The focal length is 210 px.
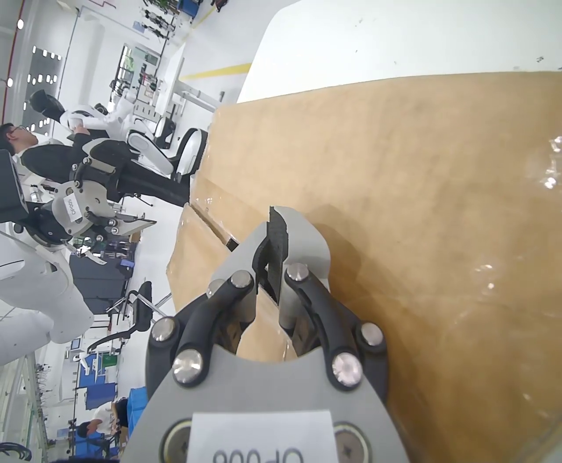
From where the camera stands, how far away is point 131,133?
1761mm

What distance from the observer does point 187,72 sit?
3.939m

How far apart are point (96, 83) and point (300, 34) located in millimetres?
7925

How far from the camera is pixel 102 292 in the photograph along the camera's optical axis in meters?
4.407

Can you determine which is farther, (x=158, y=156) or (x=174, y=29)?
(x=174, y=29)

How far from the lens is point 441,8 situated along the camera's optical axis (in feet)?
0.677

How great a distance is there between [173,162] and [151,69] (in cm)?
579.7

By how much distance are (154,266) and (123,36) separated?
650.6cm

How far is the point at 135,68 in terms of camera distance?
18.174ft

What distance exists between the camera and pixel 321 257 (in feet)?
0.296

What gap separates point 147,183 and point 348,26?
156.0cm

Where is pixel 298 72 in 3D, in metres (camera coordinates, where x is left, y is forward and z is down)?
(-0.049, 0.408, -0.300)

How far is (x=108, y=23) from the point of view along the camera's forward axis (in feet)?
16.474

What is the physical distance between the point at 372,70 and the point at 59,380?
776.9cm

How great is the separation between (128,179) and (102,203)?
1422mm

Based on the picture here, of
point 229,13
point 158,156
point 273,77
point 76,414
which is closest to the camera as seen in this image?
point 273,77

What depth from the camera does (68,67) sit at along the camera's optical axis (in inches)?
199.49

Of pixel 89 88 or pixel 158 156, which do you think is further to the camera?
pixel 89 88

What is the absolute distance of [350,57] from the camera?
0.307m

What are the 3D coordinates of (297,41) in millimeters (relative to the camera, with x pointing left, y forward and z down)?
(-49, 426, -381)

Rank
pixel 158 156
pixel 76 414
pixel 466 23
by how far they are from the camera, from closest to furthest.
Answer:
pixel 466 23 < pixel 158 156 < pixel 76 414

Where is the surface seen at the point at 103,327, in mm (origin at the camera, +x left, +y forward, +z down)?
(4195, 4973, 2583)

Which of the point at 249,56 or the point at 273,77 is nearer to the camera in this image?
the point at 273,77
